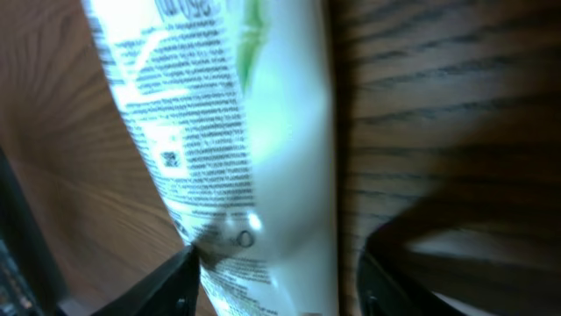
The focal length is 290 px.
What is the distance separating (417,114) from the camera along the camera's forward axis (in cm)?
7.3

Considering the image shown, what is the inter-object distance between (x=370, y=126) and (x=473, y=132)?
0.081 feet

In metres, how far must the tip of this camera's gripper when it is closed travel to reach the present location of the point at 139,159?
0.115

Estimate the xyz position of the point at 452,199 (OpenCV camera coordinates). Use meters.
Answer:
(0.046, 0.011, 0.074)

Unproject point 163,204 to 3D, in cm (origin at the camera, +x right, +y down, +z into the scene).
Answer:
(-6.9, 2.9, 17.0)

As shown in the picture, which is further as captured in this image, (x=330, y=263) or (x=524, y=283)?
(x=330, y=263)

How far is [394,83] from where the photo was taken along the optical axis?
7.3cm

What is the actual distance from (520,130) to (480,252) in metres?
0.034

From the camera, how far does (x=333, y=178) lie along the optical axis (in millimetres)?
88

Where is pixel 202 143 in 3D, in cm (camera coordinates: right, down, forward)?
(-2.0, -0.3, 7.3)

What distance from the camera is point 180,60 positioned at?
0.065 meters

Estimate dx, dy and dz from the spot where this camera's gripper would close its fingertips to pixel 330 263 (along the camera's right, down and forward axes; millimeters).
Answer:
(18, 2, 2)

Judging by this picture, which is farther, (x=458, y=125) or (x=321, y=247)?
(x=321, y=247)

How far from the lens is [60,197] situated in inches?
12.09

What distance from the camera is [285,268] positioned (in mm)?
88

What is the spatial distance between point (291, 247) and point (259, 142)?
0.114ft

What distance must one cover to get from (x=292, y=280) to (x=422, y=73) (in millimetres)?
70

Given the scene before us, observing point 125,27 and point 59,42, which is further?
point 59,42

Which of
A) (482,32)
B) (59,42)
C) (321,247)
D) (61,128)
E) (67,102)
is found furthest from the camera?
(61,128)

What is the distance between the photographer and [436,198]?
0.252 feet

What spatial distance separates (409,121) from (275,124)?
0.035 meters

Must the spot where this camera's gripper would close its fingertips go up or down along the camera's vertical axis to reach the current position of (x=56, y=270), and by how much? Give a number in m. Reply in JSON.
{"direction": "down", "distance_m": 0.160}

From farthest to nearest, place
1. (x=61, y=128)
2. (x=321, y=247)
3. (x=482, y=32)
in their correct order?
(x=61, y=128), (x=321, y=247), (x=482, y=32)

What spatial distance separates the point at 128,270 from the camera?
256 mm

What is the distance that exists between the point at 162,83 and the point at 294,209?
47mm

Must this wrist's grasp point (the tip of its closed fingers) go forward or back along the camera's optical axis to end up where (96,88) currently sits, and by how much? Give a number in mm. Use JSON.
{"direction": "forward", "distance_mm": 76}

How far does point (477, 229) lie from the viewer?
0.074 m
